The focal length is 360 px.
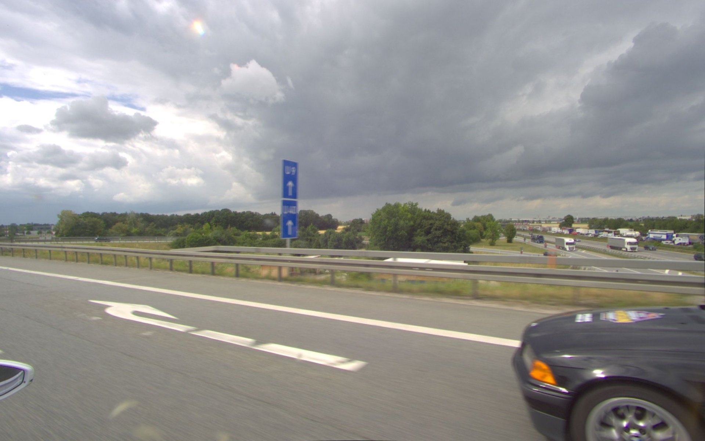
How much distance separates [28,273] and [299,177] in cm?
1016

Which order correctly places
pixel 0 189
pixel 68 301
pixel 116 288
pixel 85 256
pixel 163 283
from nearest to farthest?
pixel 68 301
pixel 116 288
pixel 163 283
pixel 85 256
pixel 0 189

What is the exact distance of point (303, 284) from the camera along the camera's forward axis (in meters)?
10.4

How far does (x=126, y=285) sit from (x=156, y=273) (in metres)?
2.80

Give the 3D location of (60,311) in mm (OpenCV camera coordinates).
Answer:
(-5328, 1476, 6572)

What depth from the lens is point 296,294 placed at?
845 centimetres

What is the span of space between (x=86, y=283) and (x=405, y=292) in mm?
8908

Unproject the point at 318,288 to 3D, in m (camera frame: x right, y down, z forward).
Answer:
(-0.90, 1.52, 9.32)

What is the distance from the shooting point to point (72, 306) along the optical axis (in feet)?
23.3

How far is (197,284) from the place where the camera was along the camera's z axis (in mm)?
9763

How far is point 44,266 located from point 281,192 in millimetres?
11528

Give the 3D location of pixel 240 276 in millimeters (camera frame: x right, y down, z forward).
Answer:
(-3897, 1639, 12470)

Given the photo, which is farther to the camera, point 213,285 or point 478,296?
point 213,285

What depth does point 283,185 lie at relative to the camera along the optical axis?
11.8 metres

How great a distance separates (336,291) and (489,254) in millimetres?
3591

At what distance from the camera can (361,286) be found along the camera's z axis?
10.4 meters

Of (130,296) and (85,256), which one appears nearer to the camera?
(130,296)

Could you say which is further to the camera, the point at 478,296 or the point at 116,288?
the point at 116,288

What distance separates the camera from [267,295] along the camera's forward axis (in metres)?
8.22

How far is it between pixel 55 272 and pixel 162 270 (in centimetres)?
338

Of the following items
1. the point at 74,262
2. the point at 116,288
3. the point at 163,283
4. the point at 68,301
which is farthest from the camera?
the point at 74,262

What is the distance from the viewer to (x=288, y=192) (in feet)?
39.5

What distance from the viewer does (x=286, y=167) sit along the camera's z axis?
11.9 meters
